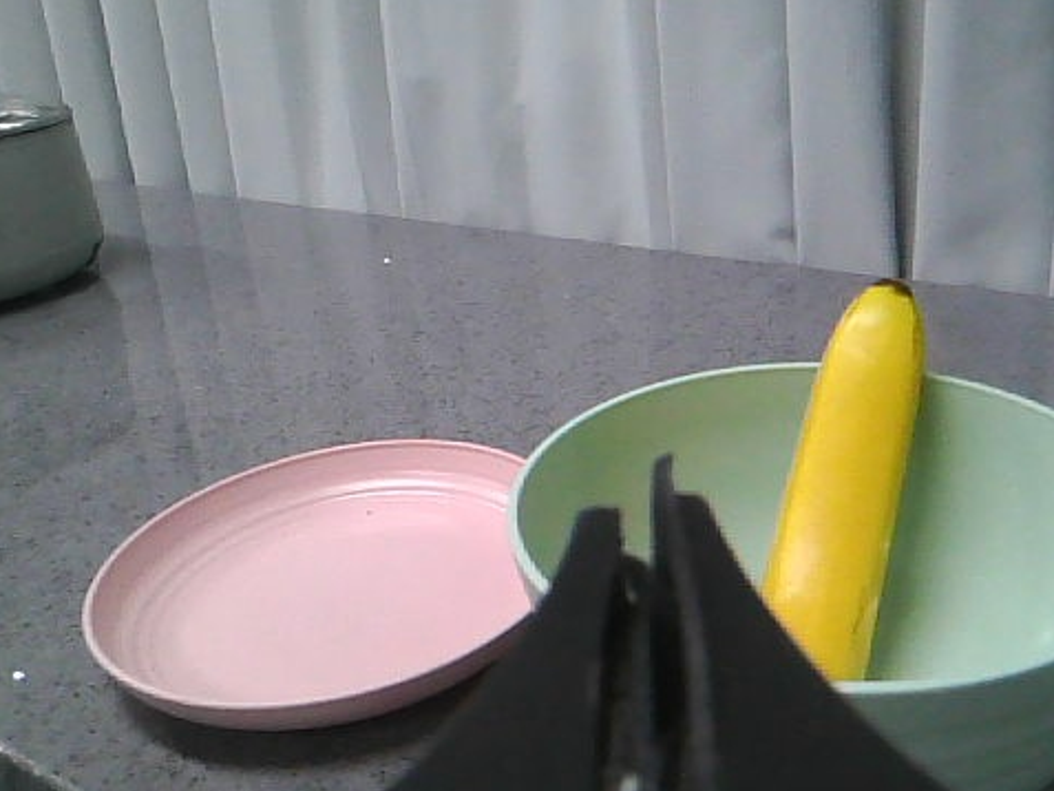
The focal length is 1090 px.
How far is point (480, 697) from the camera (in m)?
0.08
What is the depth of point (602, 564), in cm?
9.7
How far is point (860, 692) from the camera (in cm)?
25.2
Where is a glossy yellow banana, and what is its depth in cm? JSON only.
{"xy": [820, 588], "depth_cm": 36.7}
